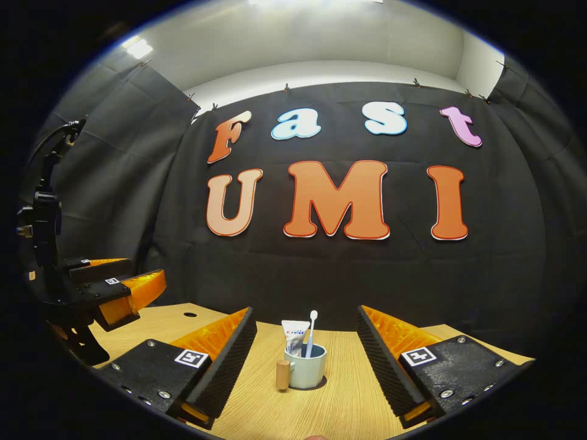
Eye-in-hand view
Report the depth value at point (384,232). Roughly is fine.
0.58m
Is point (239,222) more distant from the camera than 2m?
no
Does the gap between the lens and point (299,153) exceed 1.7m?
no
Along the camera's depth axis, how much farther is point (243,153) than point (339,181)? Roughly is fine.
0.19m
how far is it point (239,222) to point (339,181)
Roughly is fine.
0.43m
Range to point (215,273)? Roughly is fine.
0.77m
